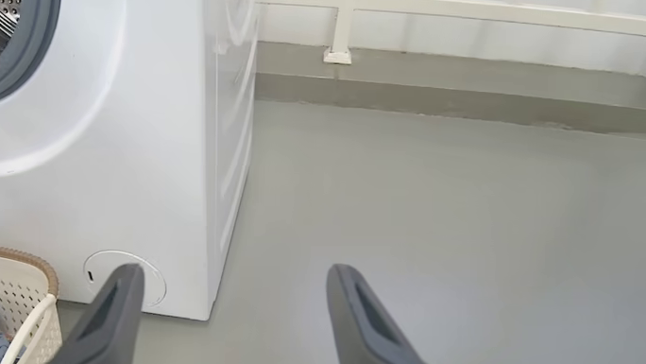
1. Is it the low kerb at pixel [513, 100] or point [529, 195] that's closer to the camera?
That's point [529, 195].
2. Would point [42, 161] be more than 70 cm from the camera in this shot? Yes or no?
No
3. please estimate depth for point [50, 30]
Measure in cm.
Depth: 37.3 cm.
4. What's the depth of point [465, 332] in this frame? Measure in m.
It's 0.647 m away.
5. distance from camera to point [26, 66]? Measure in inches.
Maybe 15.1 in.
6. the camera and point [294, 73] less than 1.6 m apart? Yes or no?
Yes
